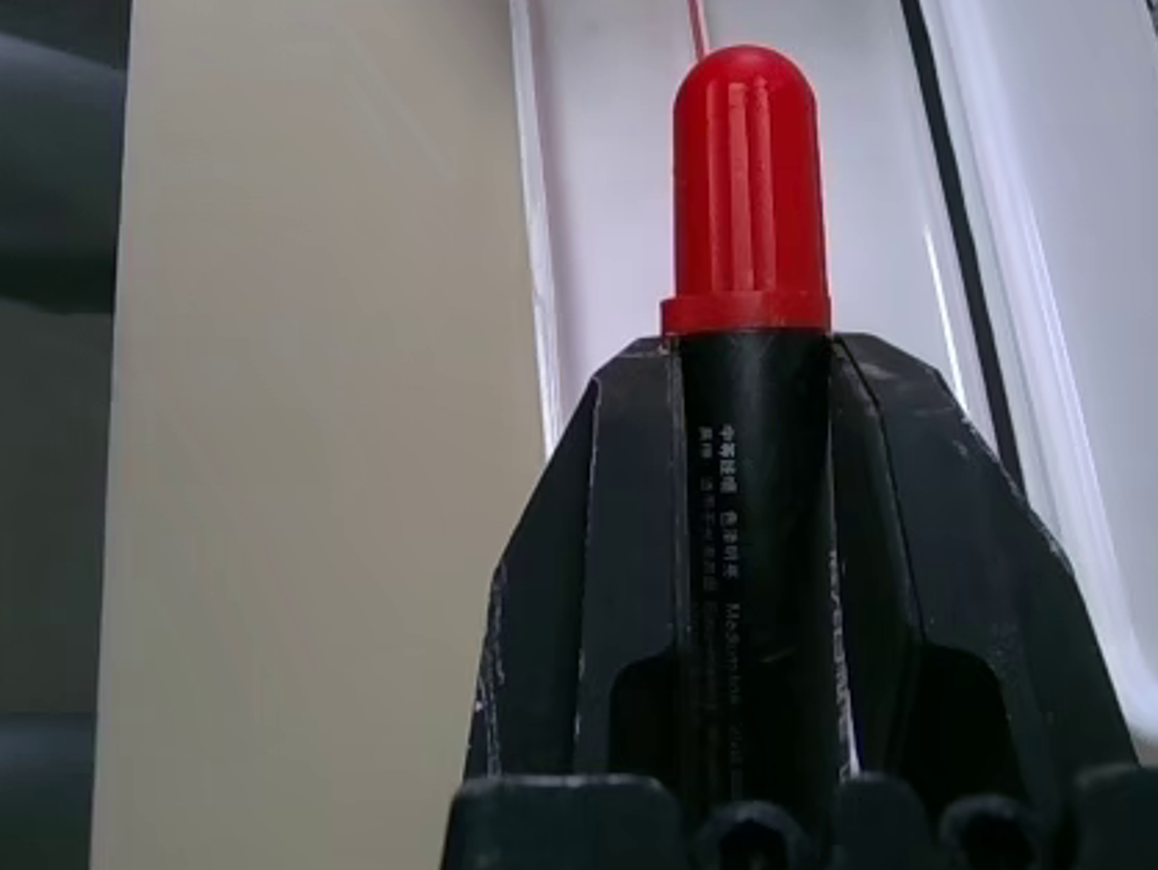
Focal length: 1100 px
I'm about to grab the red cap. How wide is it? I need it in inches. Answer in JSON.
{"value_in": 0.6}
